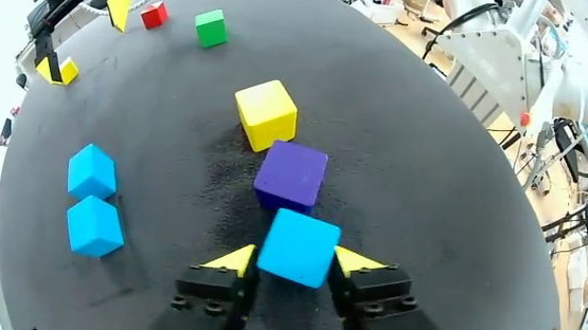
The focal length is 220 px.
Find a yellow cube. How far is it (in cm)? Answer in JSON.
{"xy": [267, 113], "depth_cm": 12.6}
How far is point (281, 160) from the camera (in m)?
0.113
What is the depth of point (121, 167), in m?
0.139
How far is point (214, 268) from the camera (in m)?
0.080
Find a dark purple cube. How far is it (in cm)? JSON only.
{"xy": [292, 176], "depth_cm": 11.0}
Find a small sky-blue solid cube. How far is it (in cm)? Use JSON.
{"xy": [299, 246], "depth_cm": 9.2}
